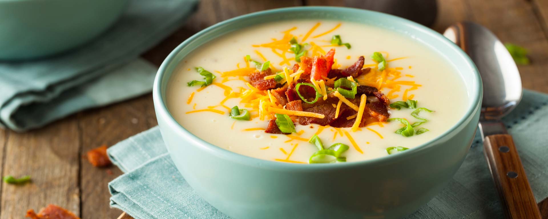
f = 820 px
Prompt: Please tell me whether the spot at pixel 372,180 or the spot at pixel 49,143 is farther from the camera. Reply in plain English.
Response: Between the spot at pixel 372,180 and the spot at pixel 49,143, the one lying at greater depth is the spot at pixel 49,143.

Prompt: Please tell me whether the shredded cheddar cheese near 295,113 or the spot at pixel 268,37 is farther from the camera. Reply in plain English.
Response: Between the shredded cheddar cheese near 295,113 and the spot at pixel 268,37, the one lying at greater depth is the spot at pixel 268,37.

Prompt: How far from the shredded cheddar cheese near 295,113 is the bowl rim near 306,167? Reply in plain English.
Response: The actual distance between the bowl rim near 306,167 and the shredded cheddar cheese near 295,113 is close to 5.0 cm.

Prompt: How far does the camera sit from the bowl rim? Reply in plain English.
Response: From the lens, the bowl rim is about 34.6 cm away.

